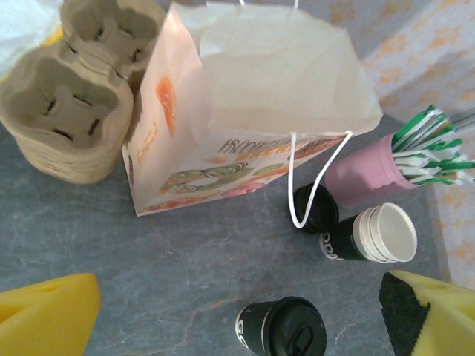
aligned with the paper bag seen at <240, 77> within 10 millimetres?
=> no
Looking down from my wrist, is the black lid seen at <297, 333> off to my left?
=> no
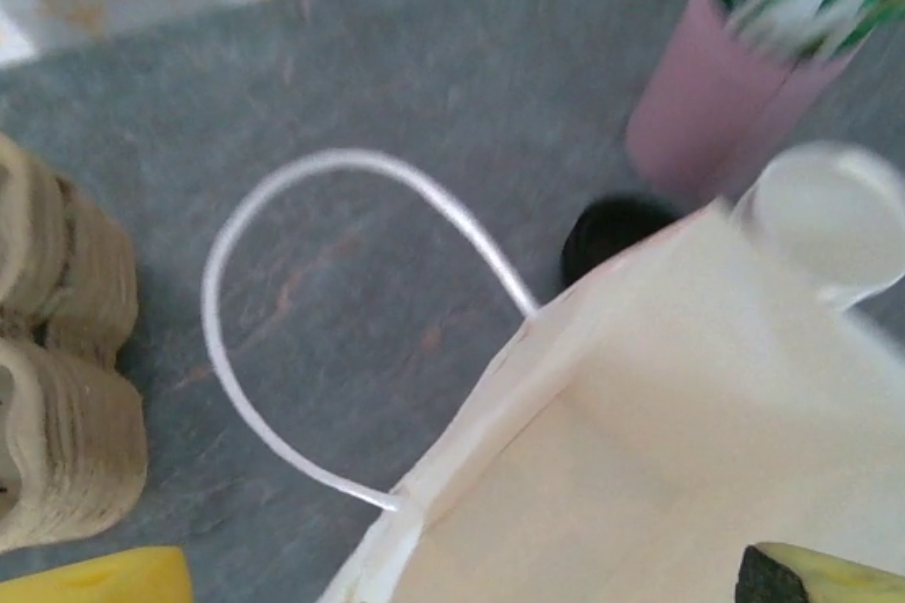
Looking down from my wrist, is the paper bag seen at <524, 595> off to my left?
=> no
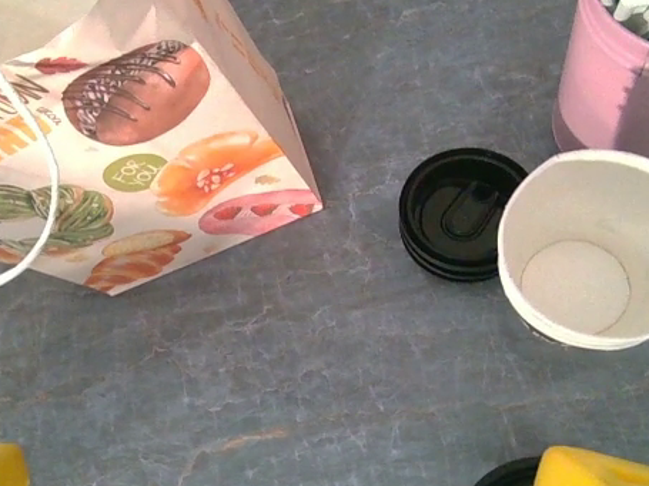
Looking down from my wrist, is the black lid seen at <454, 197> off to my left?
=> no
